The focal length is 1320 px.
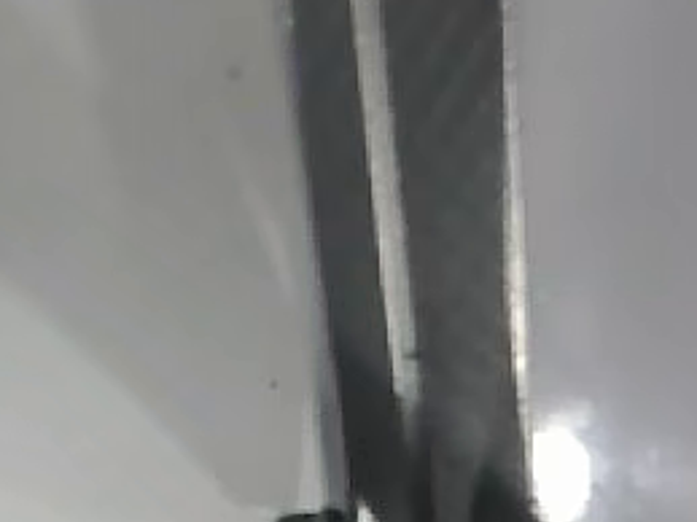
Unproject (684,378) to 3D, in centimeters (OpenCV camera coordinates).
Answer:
(3.0, 1.0, 11.6)

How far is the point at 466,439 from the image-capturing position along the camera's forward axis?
0.12 m

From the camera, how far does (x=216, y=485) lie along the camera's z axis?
4.77 inches

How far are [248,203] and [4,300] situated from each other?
0.02 metres

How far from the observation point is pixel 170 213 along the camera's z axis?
0.10 metres

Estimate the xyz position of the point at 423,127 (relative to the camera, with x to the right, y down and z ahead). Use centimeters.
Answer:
(0.6, -1.0, 10.3)

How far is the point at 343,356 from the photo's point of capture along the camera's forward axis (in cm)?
11.3

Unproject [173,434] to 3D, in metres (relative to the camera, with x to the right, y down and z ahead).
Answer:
(-0.015, 0.015, 0.117)

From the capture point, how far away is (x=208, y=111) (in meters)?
0.10

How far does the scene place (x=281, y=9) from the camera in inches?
3.83

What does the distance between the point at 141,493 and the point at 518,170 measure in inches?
1.82

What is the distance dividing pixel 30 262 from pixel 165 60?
21 millimetres

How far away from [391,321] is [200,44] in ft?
0.09

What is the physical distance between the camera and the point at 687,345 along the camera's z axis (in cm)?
11.4

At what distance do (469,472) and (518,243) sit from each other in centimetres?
2.3

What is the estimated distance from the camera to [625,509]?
4.87 inches

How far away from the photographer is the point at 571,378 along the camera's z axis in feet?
0.38
